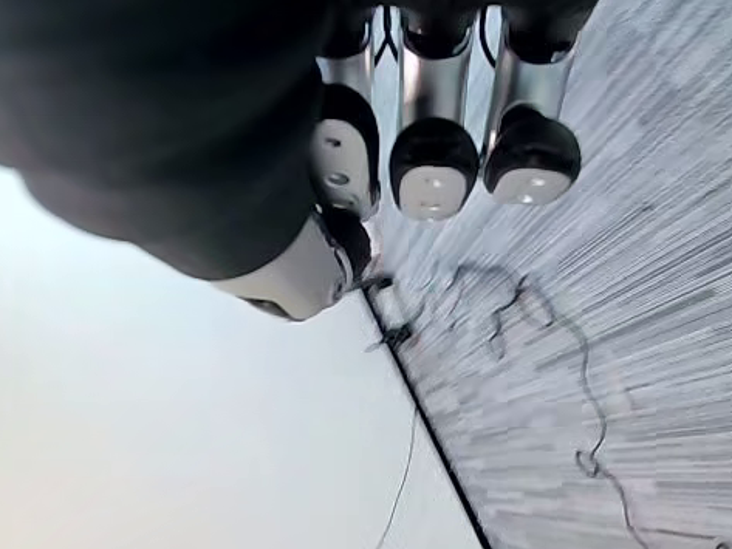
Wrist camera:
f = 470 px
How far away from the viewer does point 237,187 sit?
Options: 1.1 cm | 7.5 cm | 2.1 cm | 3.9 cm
7.5 cm
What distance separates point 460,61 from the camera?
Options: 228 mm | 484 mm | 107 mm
107 mm
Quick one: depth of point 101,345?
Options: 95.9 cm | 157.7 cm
157.7 cm
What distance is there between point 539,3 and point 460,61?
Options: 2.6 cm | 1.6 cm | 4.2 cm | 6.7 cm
4.2 cm
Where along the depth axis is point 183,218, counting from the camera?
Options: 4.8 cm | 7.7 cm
7.7 cm
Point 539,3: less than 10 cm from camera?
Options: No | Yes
Yes
